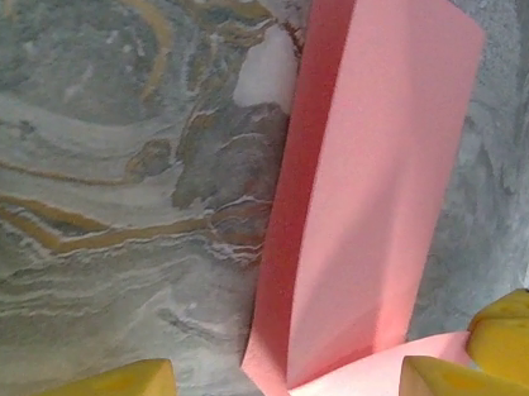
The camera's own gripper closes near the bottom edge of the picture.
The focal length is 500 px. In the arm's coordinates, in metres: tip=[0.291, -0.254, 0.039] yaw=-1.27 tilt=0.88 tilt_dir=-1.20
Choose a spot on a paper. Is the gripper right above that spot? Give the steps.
Paper: at (391, 55)
Spot straight below the gripper: (193, 329)
Offset right in the picture ≈ 0.068 m
Offset up in the picture ≈ 0.052 m
Picture right, in the arm's axes = (cos(yaw), sin(yaw)) = (cos(-1.27), sin(-1.27)) = (0.296, -0.955)
Picture up, in the arm's axes = (-sin(yaw), cos(yaw)) = (0.955, 0.296)
Move = offset right × picture right + offset up × picture up = 0.068 × (0.296, -0.955) + 0.052 × (0.955, 0.296) = (0.070, -0.050) m
Goal = tip + move = (0.291, -0.254) + (0.070, -0.050) = (0.361, -0.304) m
Distance to move = √(0.070² + (-0.050)²) = 0.086 m
Lined up (within 0.02 m)? 0.086 ≥ 0.02, so no
